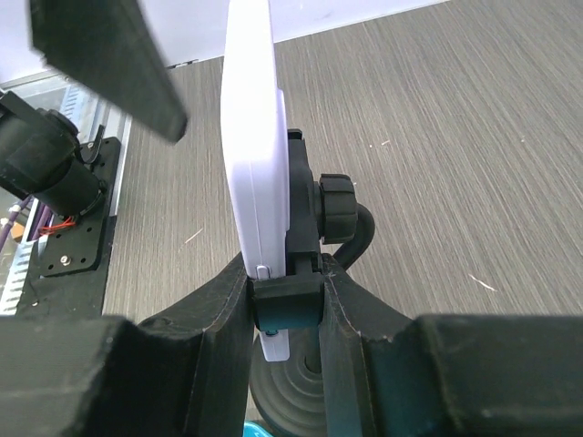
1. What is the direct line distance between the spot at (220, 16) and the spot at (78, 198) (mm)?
approx. 372 millimetres
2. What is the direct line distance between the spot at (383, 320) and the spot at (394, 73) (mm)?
approx. 459 millimetres
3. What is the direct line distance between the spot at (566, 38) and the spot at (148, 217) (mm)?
approx. 563 millimetres
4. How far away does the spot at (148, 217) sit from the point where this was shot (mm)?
approx. 422 millimetres
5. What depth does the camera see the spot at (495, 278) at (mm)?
approx. 315 millimetres
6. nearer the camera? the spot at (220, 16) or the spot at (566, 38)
the spot at (566, 38)
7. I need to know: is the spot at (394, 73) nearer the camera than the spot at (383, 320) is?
no
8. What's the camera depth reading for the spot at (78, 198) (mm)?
approx. 409 millimetres
